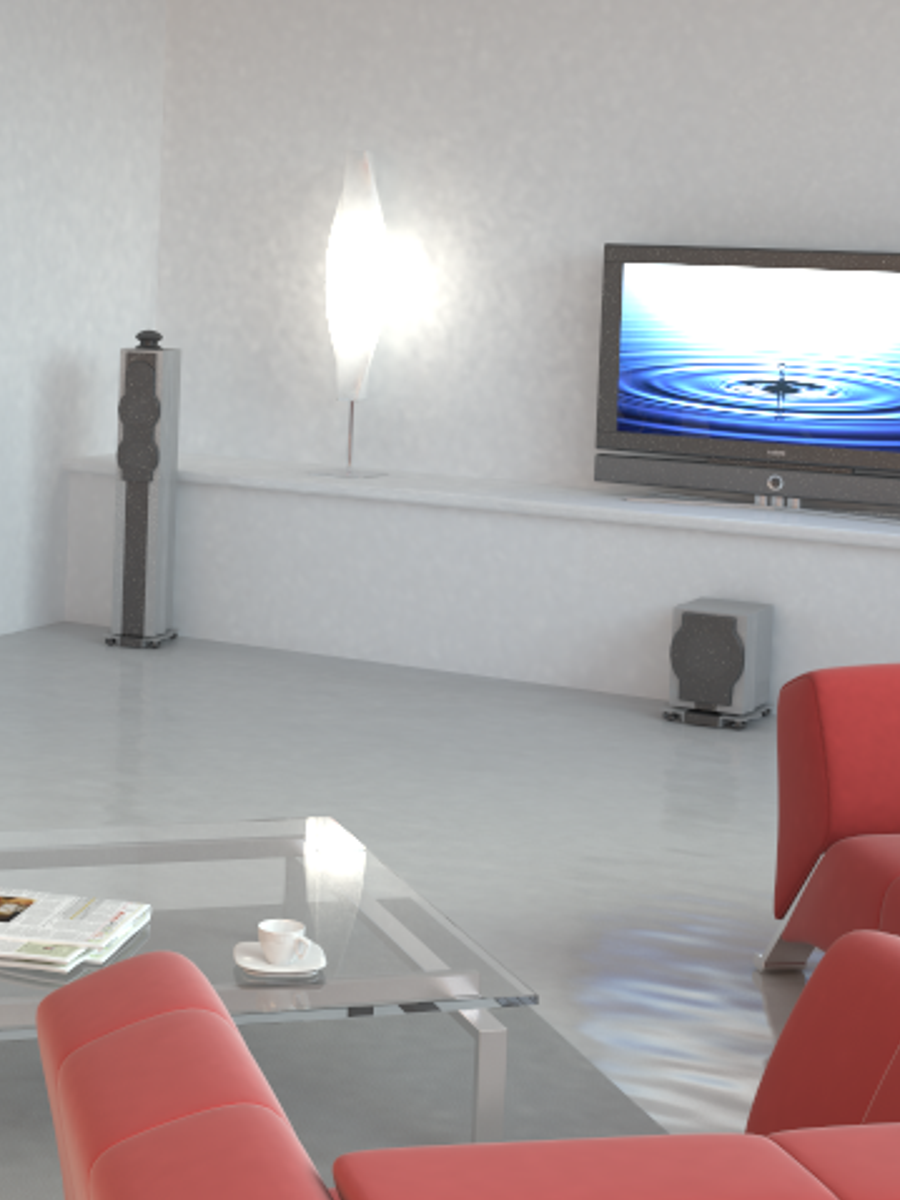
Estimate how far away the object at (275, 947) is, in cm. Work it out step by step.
Edges: (233, 955), (326, 955)
True size ≈ 15.7 cm
Size in the image = 326 − 233 = 93 px
Focal length ≈ 2220 px
Distance from the camera = focal length × true size ÷ size in the image = 2220 × 15.7 ÷ 93 = 374.8 cm
